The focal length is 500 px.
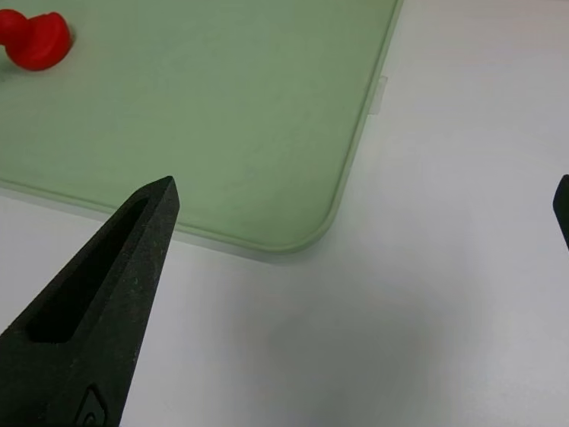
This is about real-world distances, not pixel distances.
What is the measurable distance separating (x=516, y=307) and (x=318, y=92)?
18.0 cm

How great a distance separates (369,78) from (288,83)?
5.4 cm

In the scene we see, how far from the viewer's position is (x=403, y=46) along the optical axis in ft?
1.08

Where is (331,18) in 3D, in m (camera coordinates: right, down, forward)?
(0.034, -0.140, 0.351)

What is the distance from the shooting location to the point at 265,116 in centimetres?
32.8

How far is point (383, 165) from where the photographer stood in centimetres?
29.5

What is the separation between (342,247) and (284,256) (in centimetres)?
3.4

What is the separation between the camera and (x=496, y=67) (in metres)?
0.31

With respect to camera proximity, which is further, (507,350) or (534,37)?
(534,37)

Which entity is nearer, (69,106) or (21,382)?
(21,382)

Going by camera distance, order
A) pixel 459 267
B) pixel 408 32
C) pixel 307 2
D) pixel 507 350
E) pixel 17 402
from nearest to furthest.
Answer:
pixel 17 402 < pixel 507 350 < pixel 459 267 < pixel 408 32 < pixel 307 2

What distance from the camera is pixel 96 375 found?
0.08 meters

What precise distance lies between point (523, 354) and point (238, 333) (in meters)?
0.15

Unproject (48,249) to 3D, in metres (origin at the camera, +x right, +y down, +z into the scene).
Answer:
(-0.149, 0.023, 0.324)

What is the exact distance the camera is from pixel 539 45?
0.31 metres

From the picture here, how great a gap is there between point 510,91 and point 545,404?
183 mm

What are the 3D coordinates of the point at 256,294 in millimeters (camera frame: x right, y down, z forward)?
(-15, 45, 280)

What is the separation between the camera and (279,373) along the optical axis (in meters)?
0.26

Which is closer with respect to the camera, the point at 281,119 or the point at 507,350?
the point at 507,350

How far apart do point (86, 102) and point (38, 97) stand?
43mm

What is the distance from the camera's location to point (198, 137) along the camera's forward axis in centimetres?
33.2

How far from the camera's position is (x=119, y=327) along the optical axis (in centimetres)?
8.7

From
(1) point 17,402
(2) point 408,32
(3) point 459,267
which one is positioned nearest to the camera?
(1) point 17,402
